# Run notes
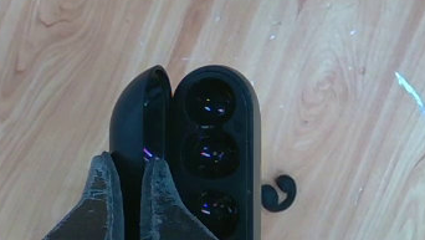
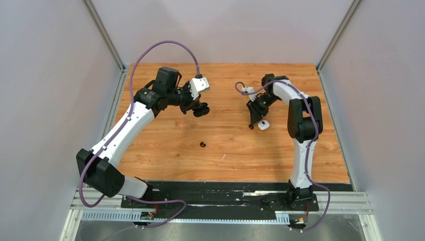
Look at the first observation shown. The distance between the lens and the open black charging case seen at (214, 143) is 5.9 in.
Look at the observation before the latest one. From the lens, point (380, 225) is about 14.9 in away.
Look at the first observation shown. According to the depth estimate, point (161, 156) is 5.5 in from the camera.
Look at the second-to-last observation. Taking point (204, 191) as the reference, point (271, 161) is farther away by 9.2 in.
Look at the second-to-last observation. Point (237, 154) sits 5.9 in from the camera.
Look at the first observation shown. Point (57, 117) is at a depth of 15.1 in.
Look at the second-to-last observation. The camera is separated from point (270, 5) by 15.2 in.
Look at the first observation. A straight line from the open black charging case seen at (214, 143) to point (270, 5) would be 10.1 in long.
